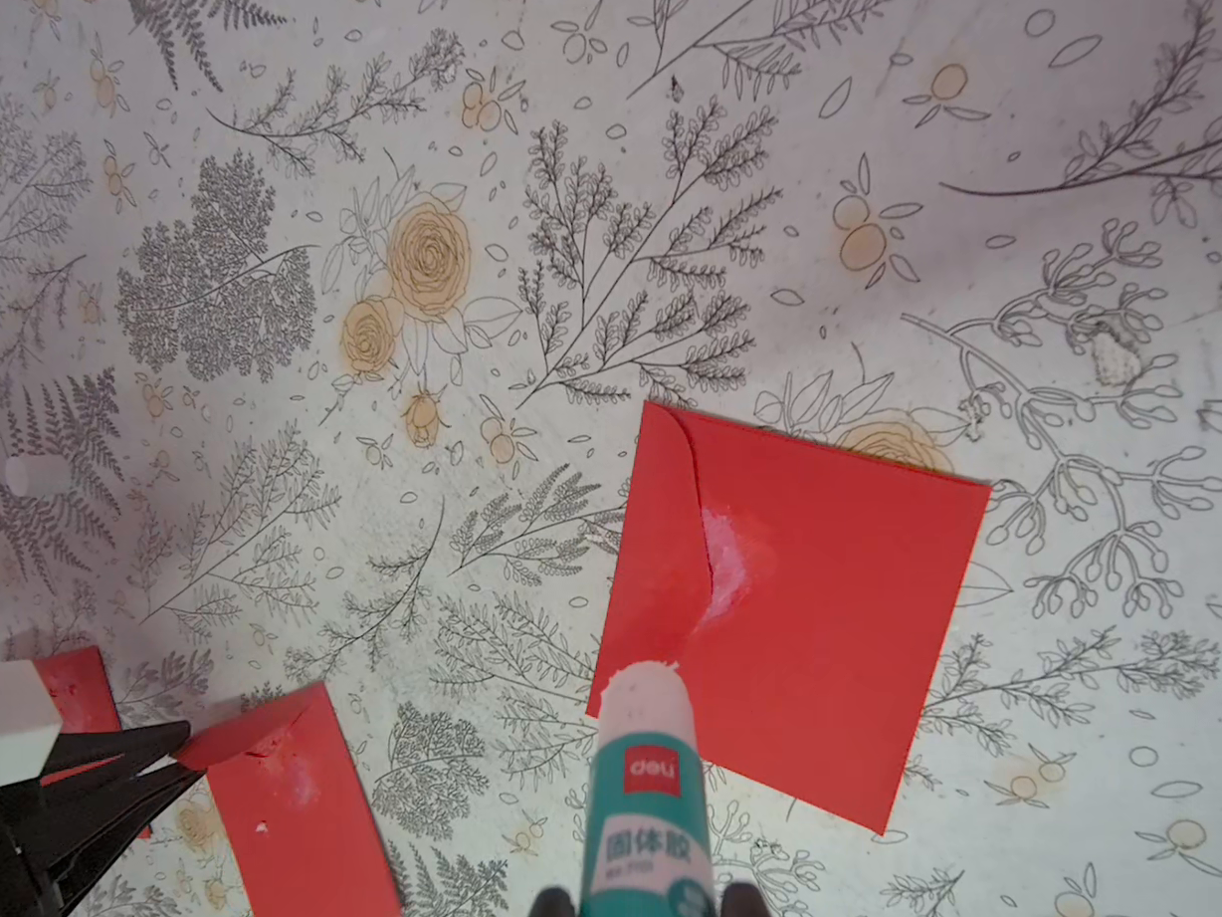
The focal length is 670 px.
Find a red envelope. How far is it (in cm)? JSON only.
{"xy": [790, 571], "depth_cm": 22.0}
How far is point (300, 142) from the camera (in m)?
0.273
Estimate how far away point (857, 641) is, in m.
0.216
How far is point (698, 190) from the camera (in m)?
0.214
